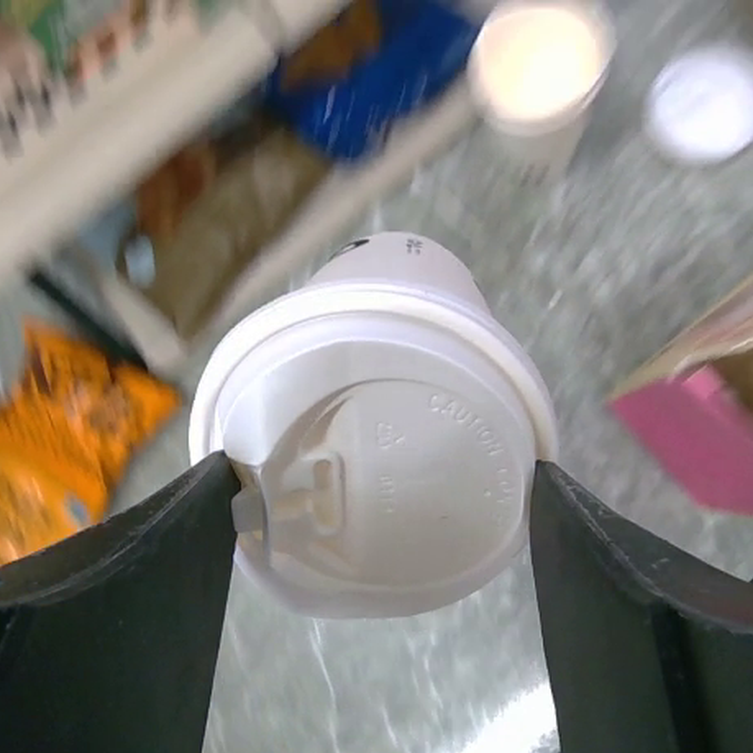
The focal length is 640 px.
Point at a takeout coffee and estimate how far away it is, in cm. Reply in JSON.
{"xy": [378, 468], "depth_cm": 14.4}
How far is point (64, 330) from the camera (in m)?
0.594
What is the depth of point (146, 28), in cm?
36.1
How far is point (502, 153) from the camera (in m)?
0.557
